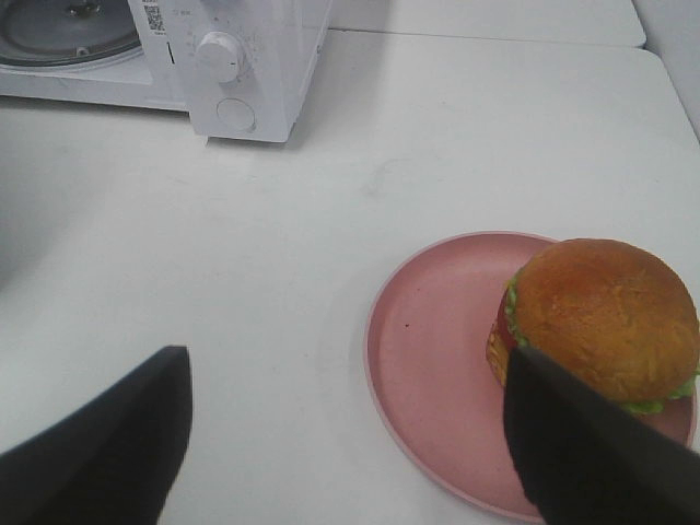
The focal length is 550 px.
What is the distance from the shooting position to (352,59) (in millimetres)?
646

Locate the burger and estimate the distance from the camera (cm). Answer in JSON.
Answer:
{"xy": [601, 316], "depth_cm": 28.9}

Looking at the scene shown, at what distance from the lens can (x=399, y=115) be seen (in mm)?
573

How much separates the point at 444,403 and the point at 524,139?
0.30m

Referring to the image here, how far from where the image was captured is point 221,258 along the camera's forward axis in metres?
0.45

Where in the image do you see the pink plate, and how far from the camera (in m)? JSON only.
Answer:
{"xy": [439, 361], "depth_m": 0.374}

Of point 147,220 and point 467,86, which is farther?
point 467,86

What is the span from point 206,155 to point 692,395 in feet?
1.44

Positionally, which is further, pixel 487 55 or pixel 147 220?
pixel 487 55

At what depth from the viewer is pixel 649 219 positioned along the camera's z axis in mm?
468

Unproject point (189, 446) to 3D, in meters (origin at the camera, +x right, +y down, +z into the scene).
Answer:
(-0.101, 0.129, 0.345)

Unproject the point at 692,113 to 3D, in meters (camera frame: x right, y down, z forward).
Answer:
(0.351, -0.131, 0.564)

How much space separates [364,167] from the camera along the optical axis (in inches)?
20.41

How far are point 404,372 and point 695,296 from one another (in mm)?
232

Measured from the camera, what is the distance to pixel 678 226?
1.515 ft

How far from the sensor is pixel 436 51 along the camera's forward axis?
654 mm

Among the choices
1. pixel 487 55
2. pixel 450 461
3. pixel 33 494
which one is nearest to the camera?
pixel 33 494

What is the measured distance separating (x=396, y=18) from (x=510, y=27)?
143mm

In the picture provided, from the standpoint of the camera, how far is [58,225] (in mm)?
474
